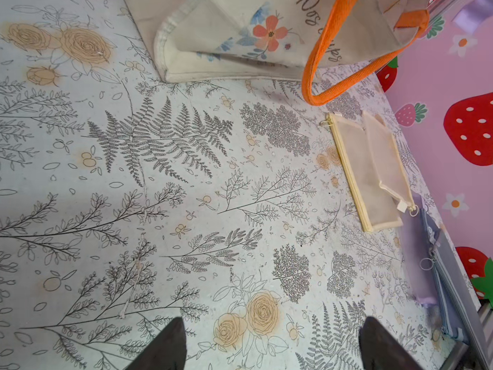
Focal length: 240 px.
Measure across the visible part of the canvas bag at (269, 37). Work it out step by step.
Real size ≈ 32.2 cm
Edge pixels: (142, 37), (415, 37)
Apparent size = 415 - 142 = 273 px
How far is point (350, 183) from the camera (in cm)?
42.3
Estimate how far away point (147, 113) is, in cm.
25.6
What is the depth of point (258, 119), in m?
0.353
